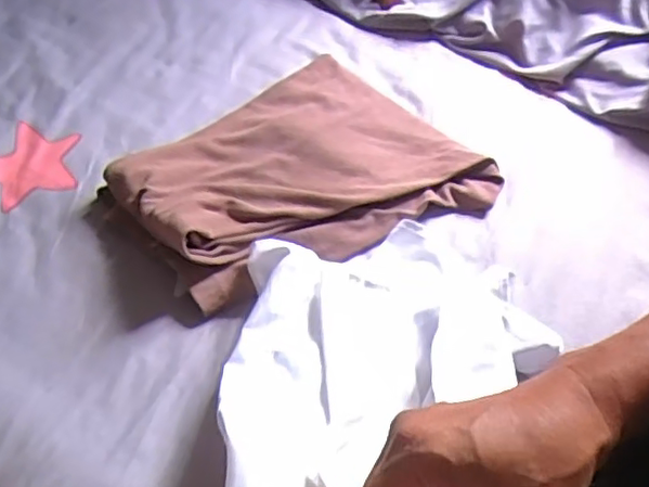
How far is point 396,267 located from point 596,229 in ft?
0.66

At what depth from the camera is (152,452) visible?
1.678ft

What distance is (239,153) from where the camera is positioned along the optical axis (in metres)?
0.66

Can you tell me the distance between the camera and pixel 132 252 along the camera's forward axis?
2.003 feet

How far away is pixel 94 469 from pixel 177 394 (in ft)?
0.27

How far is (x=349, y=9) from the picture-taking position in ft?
2.77

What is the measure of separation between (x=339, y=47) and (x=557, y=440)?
61.8 centimetres

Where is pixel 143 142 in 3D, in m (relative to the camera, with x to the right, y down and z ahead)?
(-0.191, -0.106, 0.708)

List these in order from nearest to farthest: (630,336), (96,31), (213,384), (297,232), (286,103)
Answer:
(630,336) → (213,384) → (297,232) → (286,103) → (96,31)

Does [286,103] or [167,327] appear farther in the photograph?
[286,103]

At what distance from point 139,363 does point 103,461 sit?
82 mm

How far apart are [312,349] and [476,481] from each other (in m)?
0.24

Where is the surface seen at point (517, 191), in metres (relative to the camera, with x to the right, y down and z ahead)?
(0.193, -0.052, 0.664)

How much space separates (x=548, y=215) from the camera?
25.28 inches

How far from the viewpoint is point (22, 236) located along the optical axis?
63.6 centimetres

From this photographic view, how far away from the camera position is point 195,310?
22.65 inches

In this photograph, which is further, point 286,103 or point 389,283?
point 286,103

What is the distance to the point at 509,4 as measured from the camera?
2.549 feet

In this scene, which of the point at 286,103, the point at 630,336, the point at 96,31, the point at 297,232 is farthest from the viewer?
the point at 96,31

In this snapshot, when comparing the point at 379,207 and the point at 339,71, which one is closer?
the point at 379,207

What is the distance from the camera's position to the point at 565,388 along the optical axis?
313 millimetres

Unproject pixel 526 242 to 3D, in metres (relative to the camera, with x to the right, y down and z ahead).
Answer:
(0.189, -0.001, 0.619)

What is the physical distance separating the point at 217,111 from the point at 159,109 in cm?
6.4
